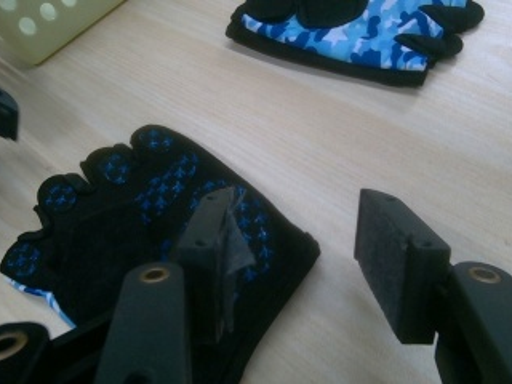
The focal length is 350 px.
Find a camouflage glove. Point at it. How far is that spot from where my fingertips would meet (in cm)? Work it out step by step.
Where the fingertips would meet: pixel (292, 212), depth ≈ 11.2 cm
Camouflage glove: pixel (359, 32), depth ≈ 17.1 cm
Ahead = object depth − fingertip depth = 17.1 − 11.2 = 5.9 cm
Right of the fingertips ≈ 3.8 cm
Down from the fingertips ≈ -8.5 cm
Distance = √(ahead² + right² + down²) = √(5.9² + 3.8² + (-8.5)²) = 11.0 cm
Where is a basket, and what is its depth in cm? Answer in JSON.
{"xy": [39, 24], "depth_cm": 20.7}
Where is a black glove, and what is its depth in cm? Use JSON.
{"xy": [125, 216], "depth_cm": 13.5}
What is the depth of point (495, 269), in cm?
6.6
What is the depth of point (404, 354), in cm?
10.9
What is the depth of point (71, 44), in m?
0.228
